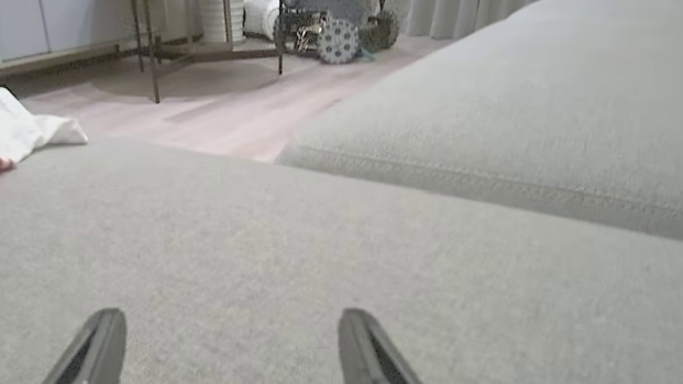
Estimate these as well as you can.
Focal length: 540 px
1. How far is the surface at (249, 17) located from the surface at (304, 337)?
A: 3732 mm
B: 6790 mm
A
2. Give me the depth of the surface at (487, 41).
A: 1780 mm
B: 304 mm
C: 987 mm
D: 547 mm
C
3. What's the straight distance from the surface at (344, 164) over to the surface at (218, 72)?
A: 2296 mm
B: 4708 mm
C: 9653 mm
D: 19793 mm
A
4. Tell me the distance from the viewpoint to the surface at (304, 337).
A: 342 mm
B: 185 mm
B
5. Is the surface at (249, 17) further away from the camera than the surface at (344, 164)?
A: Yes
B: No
A
